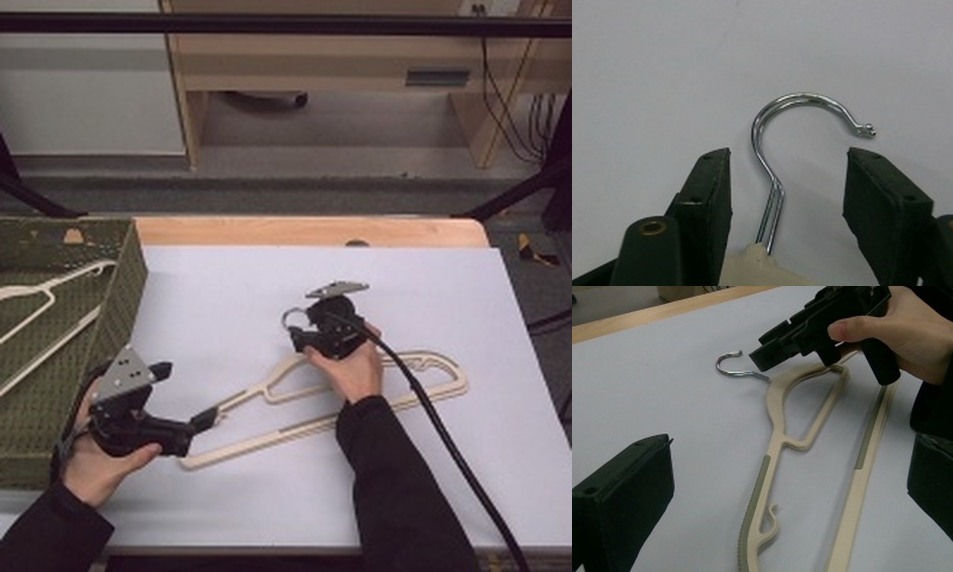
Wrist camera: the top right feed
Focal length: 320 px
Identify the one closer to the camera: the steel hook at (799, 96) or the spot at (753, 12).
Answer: The steel hook at (799, 96) is closer.
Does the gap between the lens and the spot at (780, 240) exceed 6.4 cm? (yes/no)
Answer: Yes
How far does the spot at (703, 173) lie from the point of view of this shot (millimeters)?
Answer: Depth: 85 mm.
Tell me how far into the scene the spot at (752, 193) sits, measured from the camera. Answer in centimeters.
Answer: Around 13.3 cm.
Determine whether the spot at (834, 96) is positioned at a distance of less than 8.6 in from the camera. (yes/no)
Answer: Yes
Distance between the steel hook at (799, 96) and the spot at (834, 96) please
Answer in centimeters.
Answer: My estimate is 1.7 cm.
